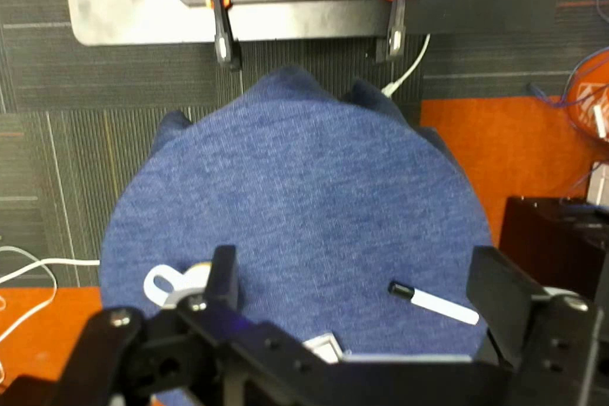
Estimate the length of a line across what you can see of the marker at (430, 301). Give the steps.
True span: about 15.7 cm
Opposite edges: (388, 286), (478, 320)
Span in pixels = sqrt((478 - 388)^2 + (320 - 286)^2) = 96 px
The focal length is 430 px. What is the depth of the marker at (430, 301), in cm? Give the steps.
Depth = focal length * true span / span in pixels = 430 * 15.7 / 96 = 70.3 cm
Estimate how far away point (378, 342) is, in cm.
69.2
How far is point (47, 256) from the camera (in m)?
1.35
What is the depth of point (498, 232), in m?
1.33
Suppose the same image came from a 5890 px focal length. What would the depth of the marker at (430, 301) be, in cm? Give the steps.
Depth = focal length * true span / span in pixels = 5890 * 15.7 / 96 = 963.3 cm
